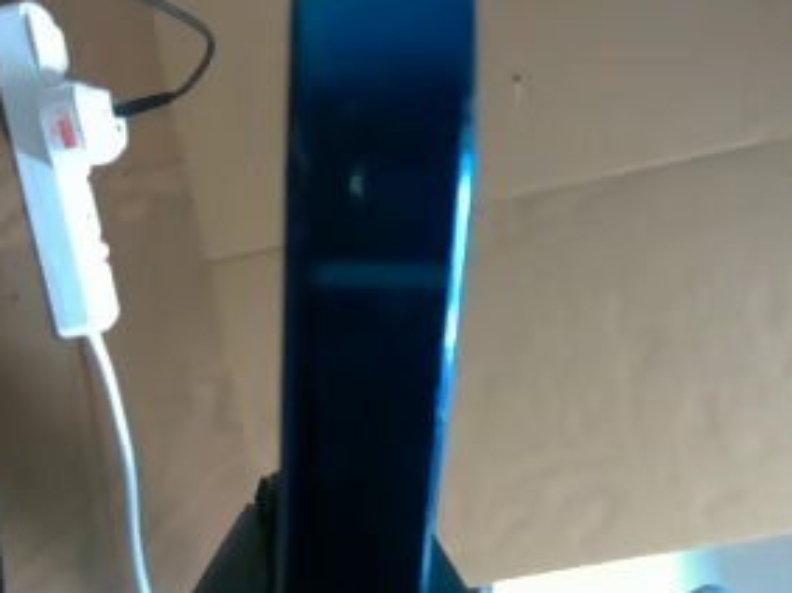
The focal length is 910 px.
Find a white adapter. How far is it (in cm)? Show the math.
Pixel: (68, 132)
Edge pixels: (36, 4), (113, 322)
Size in the image = √((113 - 36)² + (322 - 4)²) = 327 px
Real size ≈ 20.6 cm
Depth = focal length × real size / size in the image = 910 × 20.6 / 327 = 57.3 cm
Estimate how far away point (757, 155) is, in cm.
90.7
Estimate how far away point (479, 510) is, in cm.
97.9
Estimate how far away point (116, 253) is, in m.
0.70
